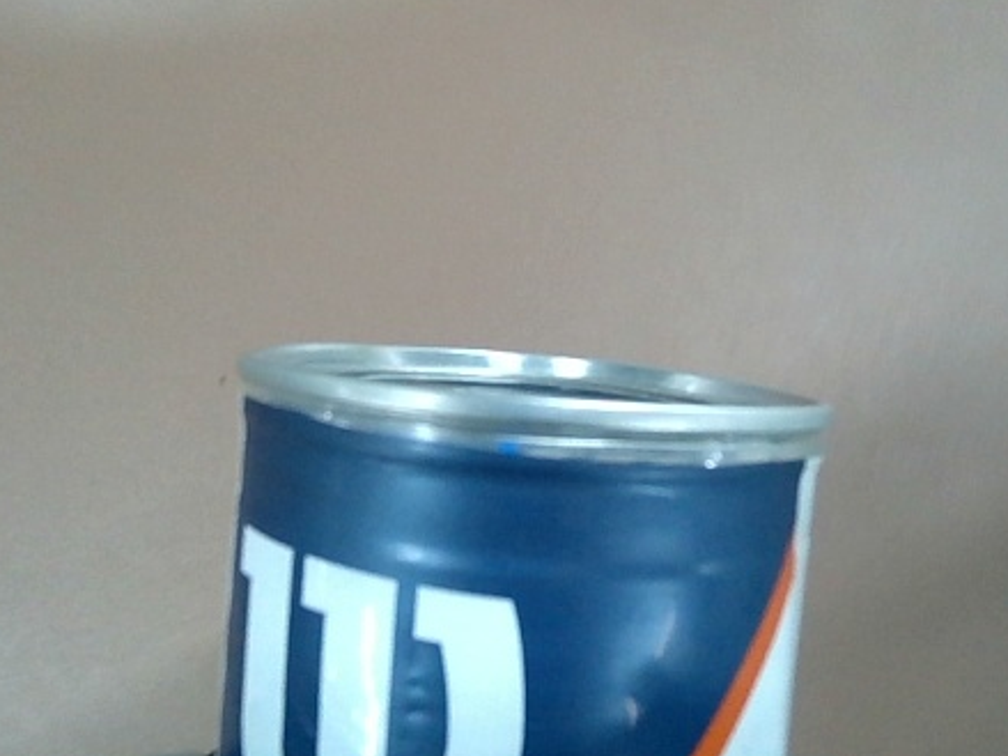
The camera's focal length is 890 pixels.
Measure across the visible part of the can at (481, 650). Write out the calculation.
True size ≈ 6.3 cm
Opposite edges: (231, 634), (792, 671)
Size in the image = √((792 − 231)² + (671 − 634)²) = 562 px
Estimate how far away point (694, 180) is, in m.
0.405
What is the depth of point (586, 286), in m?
0.392
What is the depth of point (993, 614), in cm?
38.1
